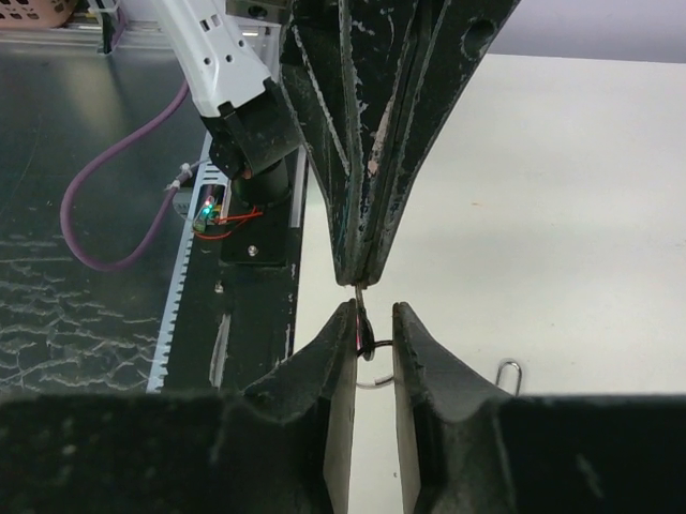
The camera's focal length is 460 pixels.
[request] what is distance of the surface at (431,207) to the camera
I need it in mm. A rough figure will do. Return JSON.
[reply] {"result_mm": 546}
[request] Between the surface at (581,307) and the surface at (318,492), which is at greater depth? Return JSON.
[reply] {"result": "surface at (581,307)"}
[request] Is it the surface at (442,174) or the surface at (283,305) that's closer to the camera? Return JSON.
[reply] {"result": "surface at (283,305)"}
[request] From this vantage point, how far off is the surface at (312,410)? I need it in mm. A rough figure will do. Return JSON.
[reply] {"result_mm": 66}
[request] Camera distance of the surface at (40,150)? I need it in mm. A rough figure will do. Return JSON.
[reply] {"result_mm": 590}
